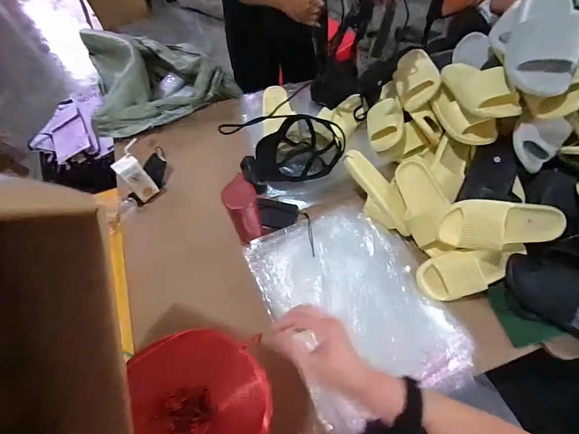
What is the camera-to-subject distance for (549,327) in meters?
0.675

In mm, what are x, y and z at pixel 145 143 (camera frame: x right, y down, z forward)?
(-437, -224, 921)

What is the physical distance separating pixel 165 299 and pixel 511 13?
1.060 metres

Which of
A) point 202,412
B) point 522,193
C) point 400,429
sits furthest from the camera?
point 522,193

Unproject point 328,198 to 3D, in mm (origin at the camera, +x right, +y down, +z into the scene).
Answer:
(109, -50, 841)

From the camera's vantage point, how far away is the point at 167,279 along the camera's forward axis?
73.0cm

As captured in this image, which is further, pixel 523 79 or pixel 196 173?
pixel 196 173

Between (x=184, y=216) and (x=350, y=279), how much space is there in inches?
17.79

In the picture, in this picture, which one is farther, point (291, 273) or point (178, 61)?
point (178, 61)

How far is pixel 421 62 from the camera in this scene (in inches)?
31.95

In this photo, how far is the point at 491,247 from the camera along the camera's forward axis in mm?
656

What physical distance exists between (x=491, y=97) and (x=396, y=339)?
0.590 m

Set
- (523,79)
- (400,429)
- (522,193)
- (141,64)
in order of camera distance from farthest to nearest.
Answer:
1. (141,64)
2. (522,193)
3. (523,79)
4. (400,429)

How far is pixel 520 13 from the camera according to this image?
2.203ft

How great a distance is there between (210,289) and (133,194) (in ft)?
1.082

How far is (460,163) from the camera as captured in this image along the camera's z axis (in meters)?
0.821

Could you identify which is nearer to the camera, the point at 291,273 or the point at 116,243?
the point at 291,273

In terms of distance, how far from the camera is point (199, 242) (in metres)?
0.785

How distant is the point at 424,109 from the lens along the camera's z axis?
2.676ft

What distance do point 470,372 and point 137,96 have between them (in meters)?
1.179

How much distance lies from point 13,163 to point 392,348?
201.8 centimetres

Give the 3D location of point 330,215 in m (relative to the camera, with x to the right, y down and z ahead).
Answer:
(0.106, -0.003, 0.789)

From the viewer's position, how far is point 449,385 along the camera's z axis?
64.9cm
